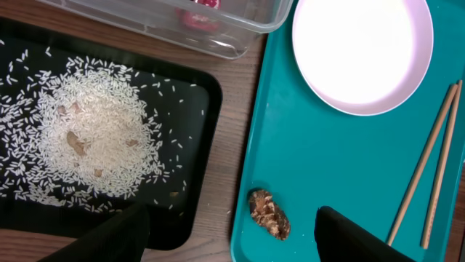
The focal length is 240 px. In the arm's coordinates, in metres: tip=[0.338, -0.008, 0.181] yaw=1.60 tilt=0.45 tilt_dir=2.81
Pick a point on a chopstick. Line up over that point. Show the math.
Chopstick: pixel (453, 116)
Going straight down, the gripper lands at: (206, 156)
Gap right in the picture: about 0.343 m
Gap up in the picture: about 0.049 m
Picture right, in the arm's axes = (cos(yaw), sin(yaw)) = (cos(1.60), sin(1.60)) = (-0.029, 1.000)
Picture up, in the arm's axes = (-sin(yaw), cos(yaw)) = (-1.000, -0.029)
Move = gap right * picture right + gap up * picture up = 0.343 * (-0.029, 1.000) + 0.049 * (-1.000, -0.029) = (-0.059, 0.342) m
New position = tip + move = (0.338, -0.008) + (-0.059, 0.342) = (0.279, 0.334) m
Length of the move = sqrt((-0.059)^2 + 0.342^2) = 0.347 m
Lined up to begin with (within 0.02 m)? 0.347 >= 0.02, so no
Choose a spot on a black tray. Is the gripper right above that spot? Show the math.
Black tray: pixel (31, 217)
Going straight down, the gripper lands at: (206, 156)
Gap right in the picture: about -0.182 m
Gap up in the picture: about -0.062 m
Picture right, in the arm's axes = (cos(yaw), sin(yaw)) = (cos(1.60), sin(1.60)) = (-0.029, 1.000)
Picture up, in the arm's axes = (-sin(yaw), cos(yaw)) = (-1.000, -0.029)
Move = gap right * picture right + gap up * picture up = -0.182 * (-0.029, 1.000) + (-0.062) * (-1.000, -0.029) = (0.067, -0.180) m
New position = tip + move = (0.338, -0.008) + (0.067, -0.180) = (0.405, -0.188) m
Length of the move = sqrt(0.067^2 + (-0.180)^2) = 0.192 m
Lined up (within 0.02 m)? 0.192 >= 0.02, so no
